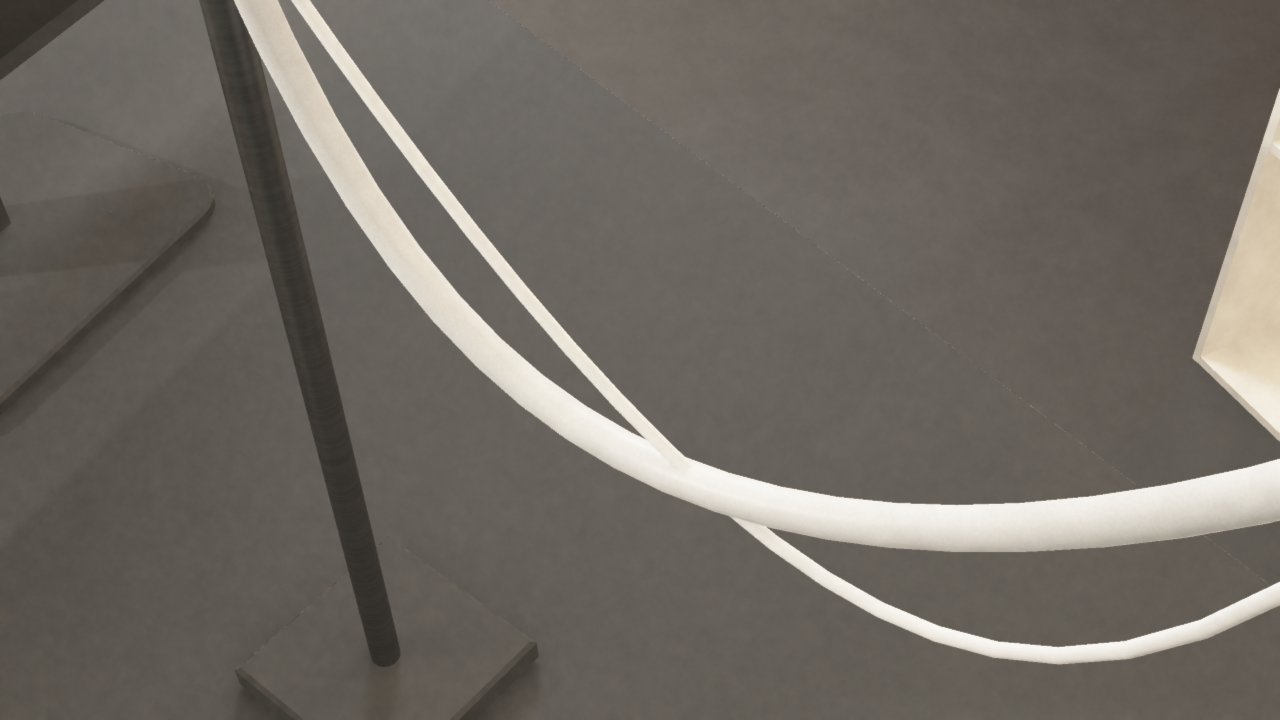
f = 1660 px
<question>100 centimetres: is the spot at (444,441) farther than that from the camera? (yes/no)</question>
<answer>no</answer>
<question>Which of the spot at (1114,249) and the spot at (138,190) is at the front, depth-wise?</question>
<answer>the spot at (138,190)</answer>
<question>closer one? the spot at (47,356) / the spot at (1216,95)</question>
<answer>the spot at (47,356)</answer>
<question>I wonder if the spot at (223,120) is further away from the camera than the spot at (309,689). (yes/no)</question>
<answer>yes</answer>
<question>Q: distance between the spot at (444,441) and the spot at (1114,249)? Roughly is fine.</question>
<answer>121 centimetres</answer>
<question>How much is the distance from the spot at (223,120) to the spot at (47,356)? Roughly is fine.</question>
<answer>21 centimetres</answer>
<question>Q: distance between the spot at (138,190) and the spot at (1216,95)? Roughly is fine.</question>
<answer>149 centimetres</answer>
